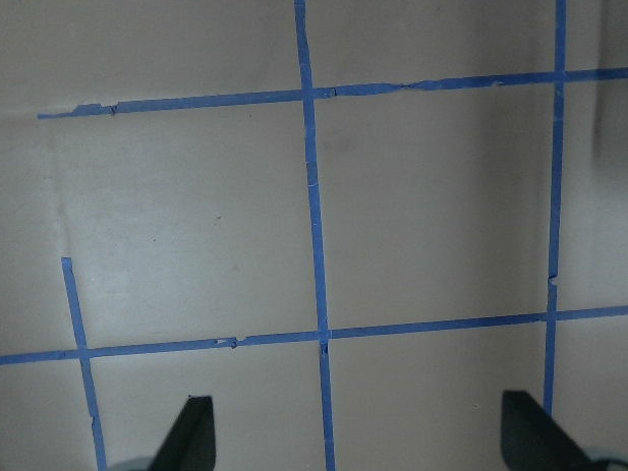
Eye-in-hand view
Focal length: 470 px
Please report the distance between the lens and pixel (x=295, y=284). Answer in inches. About 18.7 in from the camera.
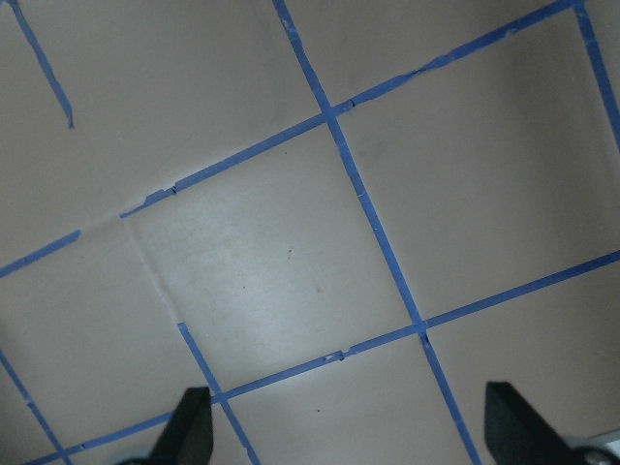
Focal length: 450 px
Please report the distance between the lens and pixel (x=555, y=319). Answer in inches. About 18.1 in from the camera.
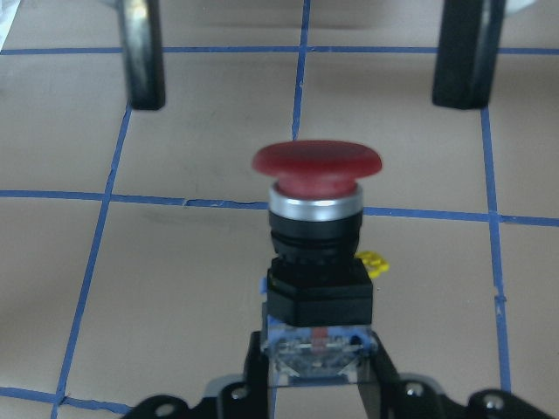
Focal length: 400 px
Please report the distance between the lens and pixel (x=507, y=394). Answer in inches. About 4.2 in from the camera.
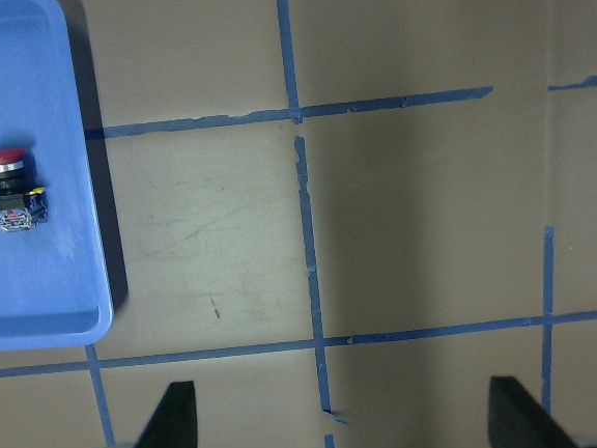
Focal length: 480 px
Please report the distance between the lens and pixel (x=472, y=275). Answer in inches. About 19.3 in from the camera.
